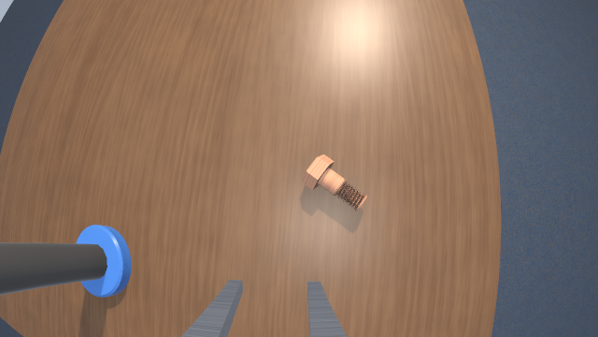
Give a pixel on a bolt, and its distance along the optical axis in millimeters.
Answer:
[332, 182], 267 millimeters

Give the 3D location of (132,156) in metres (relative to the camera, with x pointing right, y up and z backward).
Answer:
(-0.211, 0.015, -0.319)

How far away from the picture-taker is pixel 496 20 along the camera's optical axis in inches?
51.05

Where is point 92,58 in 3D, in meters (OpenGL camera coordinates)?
(-0.354, 0.188, -0.373)

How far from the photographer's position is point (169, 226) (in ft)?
0.967

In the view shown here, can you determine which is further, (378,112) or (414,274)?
(378,112)

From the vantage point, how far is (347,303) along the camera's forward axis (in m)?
0.262

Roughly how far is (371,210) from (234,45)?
0.266m

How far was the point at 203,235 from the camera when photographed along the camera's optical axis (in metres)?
0.290

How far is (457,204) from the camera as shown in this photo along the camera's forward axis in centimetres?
27.5

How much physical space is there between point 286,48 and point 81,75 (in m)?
0.352

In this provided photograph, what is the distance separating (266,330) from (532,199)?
4.577 ft

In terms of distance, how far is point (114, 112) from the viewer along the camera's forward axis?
339 mm

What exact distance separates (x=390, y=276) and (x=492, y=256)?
4.92 inches

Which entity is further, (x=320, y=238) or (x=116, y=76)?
(x=116, y=76)

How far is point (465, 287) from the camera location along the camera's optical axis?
9.96 inches

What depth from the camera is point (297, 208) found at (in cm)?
28.9

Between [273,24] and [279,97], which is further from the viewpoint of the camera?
[273,24]
